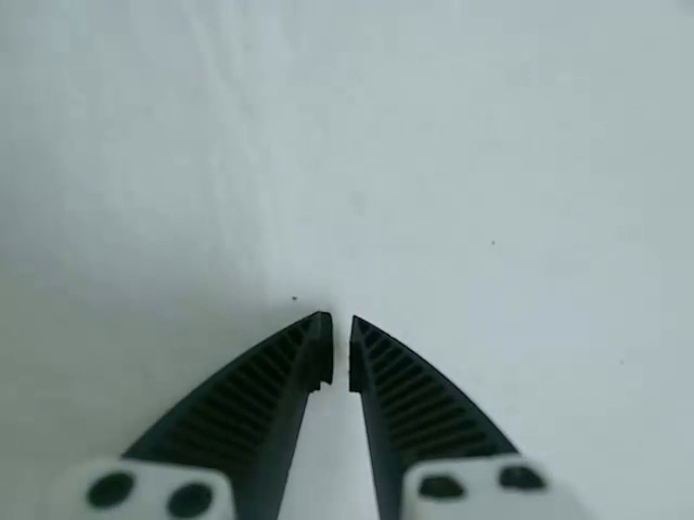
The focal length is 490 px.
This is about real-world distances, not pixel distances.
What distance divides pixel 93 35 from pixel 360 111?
0.064 meters

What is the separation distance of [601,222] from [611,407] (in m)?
0.055

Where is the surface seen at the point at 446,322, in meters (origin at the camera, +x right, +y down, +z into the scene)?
(0.024, 0.017, 0.133)

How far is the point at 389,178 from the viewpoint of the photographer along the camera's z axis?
0.128m

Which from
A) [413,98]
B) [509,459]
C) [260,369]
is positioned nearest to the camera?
[509,459]

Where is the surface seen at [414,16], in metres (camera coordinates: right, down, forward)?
(0.014, -0.063, 0.127)

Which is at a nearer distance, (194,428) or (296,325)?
(194,428)

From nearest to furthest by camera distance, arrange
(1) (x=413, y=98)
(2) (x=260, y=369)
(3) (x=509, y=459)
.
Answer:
(3) (x=509, y=459), (2) (x=260, y=369), (1) (x=413, y=98)

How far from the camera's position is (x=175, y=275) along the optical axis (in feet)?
0.390

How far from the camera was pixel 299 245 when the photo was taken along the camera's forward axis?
0.124 metres

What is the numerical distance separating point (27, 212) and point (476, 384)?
0.120 meters

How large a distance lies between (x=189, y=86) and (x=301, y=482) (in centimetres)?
10.3

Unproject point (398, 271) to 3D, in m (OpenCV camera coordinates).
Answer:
(0.011, 0.003, 0.130)

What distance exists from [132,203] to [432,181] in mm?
75

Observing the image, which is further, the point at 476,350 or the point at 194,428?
the point at 476,350

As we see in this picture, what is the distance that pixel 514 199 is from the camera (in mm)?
136

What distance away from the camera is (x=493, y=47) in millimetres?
132

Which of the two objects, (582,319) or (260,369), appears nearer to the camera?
(260,369)

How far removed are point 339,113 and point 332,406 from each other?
7.6 centimetres

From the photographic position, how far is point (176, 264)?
0.119 meters

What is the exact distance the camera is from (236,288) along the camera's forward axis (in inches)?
4.80

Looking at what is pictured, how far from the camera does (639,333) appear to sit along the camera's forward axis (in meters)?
0.146

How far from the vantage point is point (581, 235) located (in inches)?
5.52
